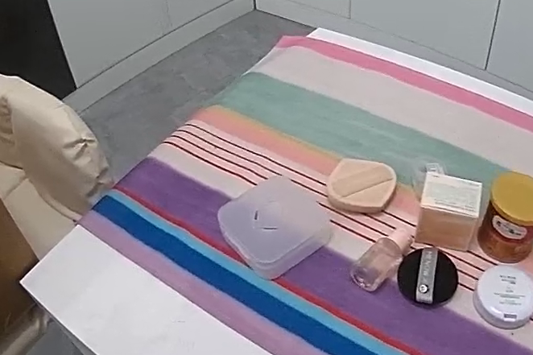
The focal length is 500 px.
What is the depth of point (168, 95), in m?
1.391
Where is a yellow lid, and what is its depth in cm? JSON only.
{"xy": [517, 217], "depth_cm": 39.5}
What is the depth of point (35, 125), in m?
0.495
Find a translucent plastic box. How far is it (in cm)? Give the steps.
Position in the image: (274, 225)
Edges: (235, 251), (314, 199)
Size in the image = sqrt((314 - 235)**2 + (251 - 199)**2) = 95 px
True size ~ 8.6 cm
Distance from the camera = focal length * true size / size in the image = 500 * 8.6 / 95 = 45.3 cm
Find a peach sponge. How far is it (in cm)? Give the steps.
Position in the image: (359, 185)
Edges: (326, 183), (395, 191)
Size in the image = sqrt((395 - 326)**2 + (191 - 183)**2) = 69 px
True size ~ 6.7 cm
Distance from the camera = focal length * true size / size in the image = 500 * 6.7 / 69 = 48.6 cm
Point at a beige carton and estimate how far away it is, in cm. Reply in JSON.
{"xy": [448, 209], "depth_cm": 41.3}
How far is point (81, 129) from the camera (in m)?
0.493
